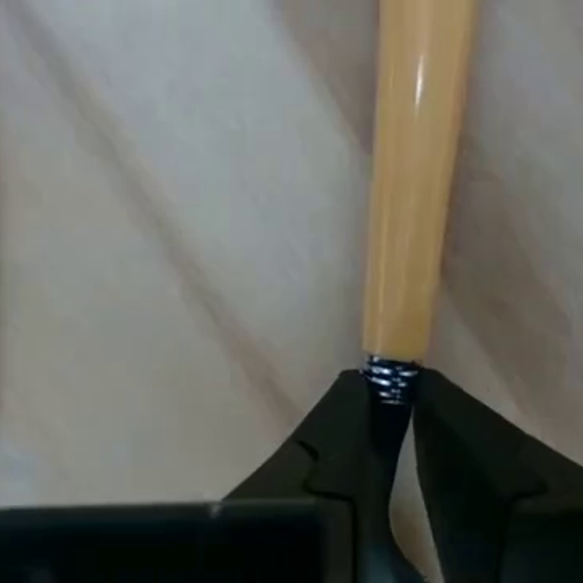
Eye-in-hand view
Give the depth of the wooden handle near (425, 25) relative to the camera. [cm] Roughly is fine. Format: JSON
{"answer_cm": 9}
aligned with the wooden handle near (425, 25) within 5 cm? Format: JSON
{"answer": false}
